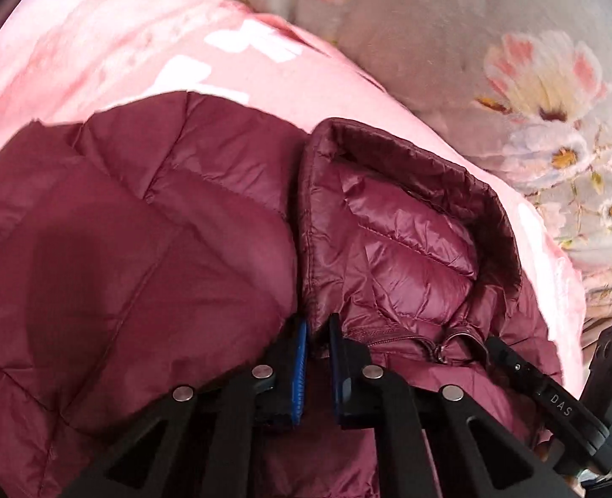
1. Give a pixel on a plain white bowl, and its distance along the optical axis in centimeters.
I can't see the plain white bowl here.
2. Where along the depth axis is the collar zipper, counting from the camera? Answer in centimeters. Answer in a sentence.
The camera is 14.5 cm from the collar zipper.
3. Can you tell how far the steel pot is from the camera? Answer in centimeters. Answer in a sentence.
There isn't a steel pot in this view.
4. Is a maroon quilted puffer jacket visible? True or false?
True.
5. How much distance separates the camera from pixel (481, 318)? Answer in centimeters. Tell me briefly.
Roughly 16.9 cm from the viewpoint.
